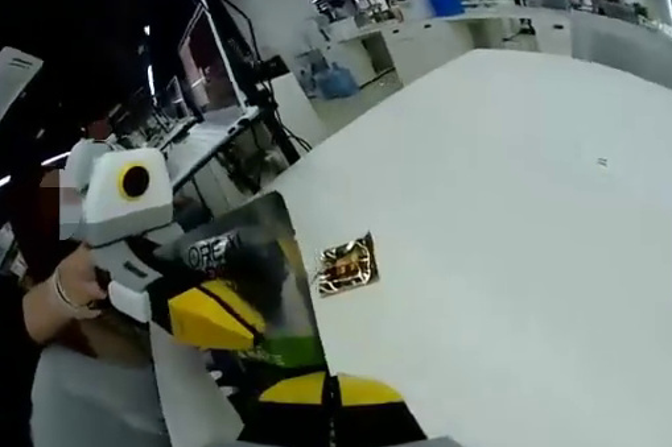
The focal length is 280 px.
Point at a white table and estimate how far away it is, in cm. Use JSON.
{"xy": [536, 238], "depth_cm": 20.7}
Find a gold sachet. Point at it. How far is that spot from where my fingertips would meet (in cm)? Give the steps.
Where the fingertips would meet: pixel (358, 363), depth ≈ 12.8 cm
Gold sachet: pixel (347, 264), depth ≈ 28.8 cm
Forward = object depth - fingertip depth = 28.8 - 12.8 = 16.0 cm
Right of the fingertips ≈ 0.1 cm
Down from the fingertips ≈ -4.1 cm
Straight-line distance = sqrt(forward^2 + right^2 + down^2) = sqrt(16.0^2 + 0.1^2 + (-4.1)^2) = 16.5 cm
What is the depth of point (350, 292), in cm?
26.4
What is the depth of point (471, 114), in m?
0.39
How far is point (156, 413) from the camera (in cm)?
25.8
